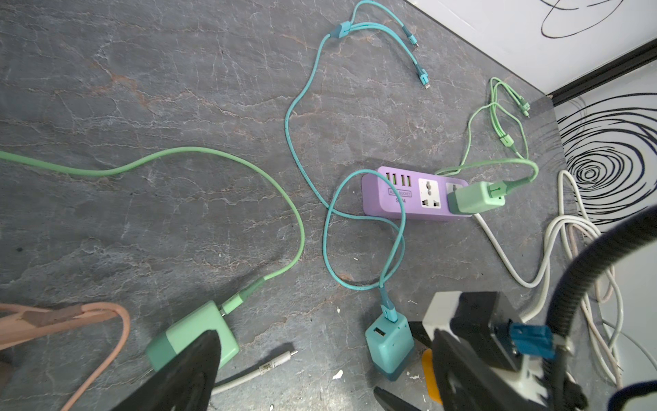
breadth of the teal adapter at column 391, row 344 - 45 millimetres.
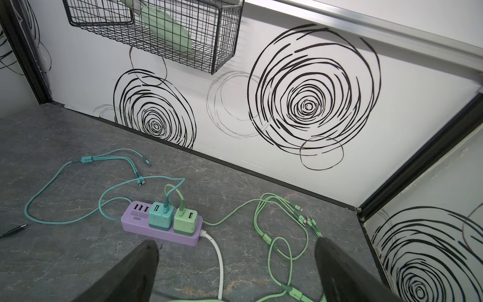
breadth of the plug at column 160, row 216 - 45 millimetres.
